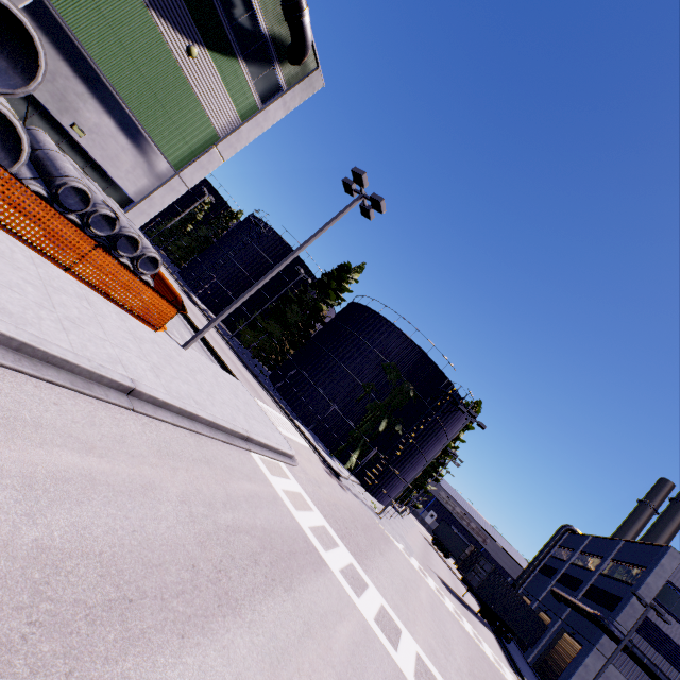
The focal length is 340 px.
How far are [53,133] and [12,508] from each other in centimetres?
1691

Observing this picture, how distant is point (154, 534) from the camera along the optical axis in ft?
15.2

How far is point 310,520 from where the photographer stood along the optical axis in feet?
35.8

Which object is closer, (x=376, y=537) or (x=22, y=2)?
(x=22, y=2)

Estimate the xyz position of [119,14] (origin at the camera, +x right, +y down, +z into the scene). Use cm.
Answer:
(-844, -1247, 1302)

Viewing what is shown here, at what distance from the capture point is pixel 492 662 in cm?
1803

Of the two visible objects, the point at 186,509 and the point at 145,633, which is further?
the point at 186,509

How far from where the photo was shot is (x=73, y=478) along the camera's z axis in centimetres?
423

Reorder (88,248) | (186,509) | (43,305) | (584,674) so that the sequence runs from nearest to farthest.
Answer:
1. (186,509)
2. (43,305)
3. (88,248)
4. (584,674)

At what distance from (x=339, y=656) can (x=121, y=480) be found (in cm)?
500

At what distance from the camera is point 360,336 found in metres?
32.3

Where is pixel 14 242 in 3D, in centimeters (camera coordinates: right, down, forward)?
(-721, -215, 753)

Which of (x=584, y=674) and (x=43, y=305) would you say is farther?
(x=584, y=674)

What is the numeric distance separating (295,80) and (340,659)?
23930 mm

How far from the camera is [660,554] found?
91.0 ft

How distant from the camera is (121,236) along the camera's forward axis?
12188 millimetres

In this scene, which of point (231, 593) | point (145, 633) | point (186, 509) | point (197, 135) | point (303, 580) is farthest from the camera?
point (197, 135)

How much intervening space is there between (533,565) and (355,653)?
5389cm

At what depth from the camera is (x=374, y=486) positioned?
3031cm

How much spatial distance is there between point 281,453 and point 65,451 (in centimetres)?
1005

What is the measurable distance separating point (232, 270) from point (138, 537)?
39045 millimetres

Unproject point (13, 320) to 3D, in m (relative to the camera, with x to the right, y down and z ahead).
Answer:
(-5.03, -0.30, 5.23)

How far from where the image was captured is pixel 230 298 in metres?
39.9
